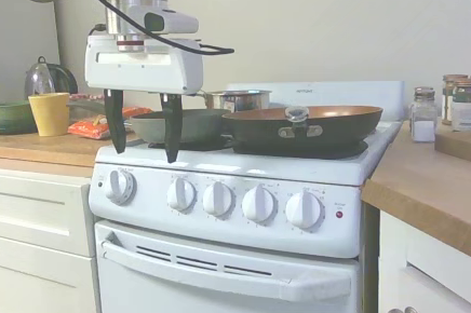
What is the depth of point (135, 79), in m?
0.60
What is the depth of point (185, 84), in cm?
55.6
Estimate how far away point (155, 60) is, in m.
0.58
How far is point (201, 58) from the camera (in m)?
0.58
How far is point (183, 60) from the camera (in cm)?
54.8
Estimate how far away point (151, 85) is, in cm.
58.7
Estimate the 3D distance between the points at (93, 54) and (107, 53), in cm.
2.7
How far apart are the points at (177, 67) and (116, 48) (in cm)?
11.4
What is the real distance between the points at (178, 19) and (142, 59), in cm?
8.4
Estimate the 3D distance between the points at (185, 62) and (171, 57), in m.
0.03
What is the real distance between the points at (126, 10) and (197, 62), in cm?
11.4
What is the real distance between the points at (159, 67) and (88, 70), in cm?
14.1
